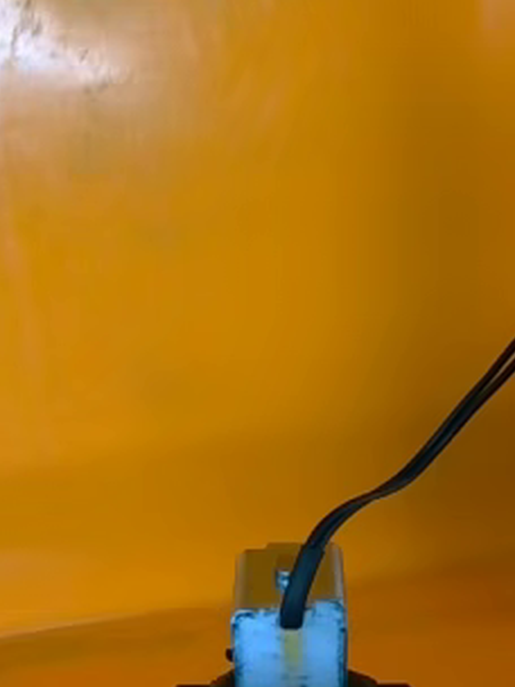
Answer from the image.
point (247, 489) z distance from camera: 26.7 cm
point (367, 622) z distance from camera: 26.4 cm
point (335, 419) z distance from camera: 26.2 cm
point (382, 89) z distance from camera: 23.3 cm
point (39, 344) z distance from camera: 24.9 cm
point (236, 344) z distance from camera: 25.3 cm
